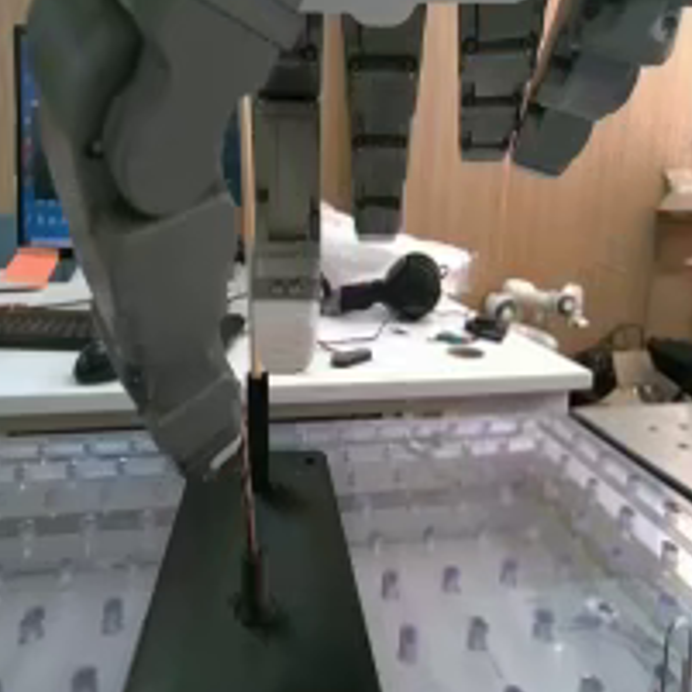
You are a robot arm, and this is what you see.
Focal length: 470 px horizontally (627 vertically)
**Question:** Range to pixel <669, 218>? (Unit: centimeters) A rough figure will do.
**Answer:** 276 cm.

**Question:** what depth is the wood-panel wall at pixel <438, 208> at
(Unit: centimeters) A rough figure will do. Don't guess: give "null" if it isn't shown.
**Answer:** 253 cm.

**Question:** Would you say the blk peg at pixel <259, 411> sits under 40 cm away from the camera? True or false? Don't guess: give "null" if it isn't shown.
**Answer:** True.

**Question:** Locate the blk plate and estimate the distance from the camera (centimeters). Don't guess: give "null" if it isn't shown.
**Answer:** <318, 597>, 16 cm

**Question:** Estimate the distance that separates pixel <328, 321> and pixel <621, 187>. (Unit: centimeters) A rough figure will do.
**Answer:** 257 cm.

